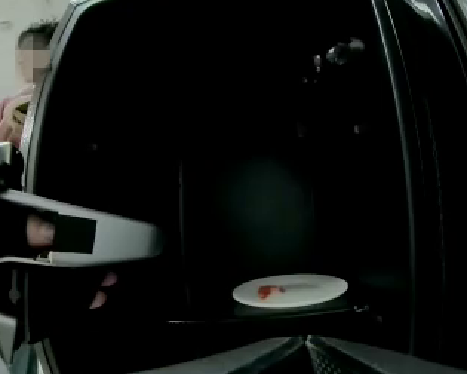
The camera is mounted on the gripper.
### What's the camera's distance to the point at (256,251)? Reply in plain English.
The depth is 0.42 m.

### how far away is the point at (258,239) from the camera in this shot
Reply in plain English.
Roughly 0.42 m.

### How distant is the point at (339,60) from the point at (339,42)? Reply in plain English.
approx 0.02 m

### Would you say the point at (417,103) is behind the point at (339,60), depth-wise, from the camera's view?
No.

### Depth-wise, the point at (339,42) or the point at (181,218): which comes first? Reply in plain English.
I'd say the point at (339,42).

